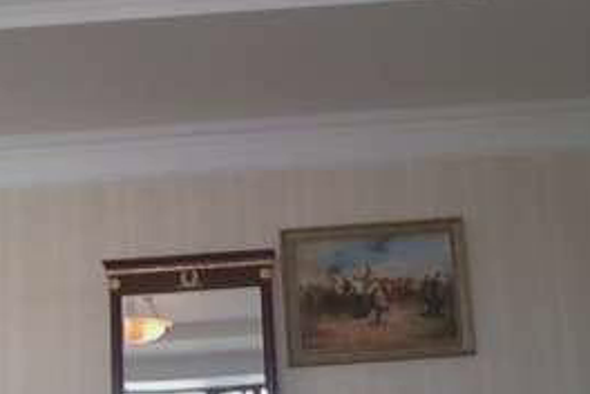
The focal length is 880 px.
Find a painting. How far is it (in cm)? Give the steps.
Pixel: (378, 292)
Endpoints: (288, 298), (468, 286)
Size in the image = √((468 - 288)² + (298 - 286)²) = 180 px
True size ≈ 79.3 cm
Depth = focal length · true size / size in the image = 880 · 79.3 / 180 = 387.7 cm
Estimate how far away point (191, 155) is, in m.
4.008
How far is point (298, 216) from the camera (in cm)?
395.0
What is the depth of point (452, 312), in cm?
384.4
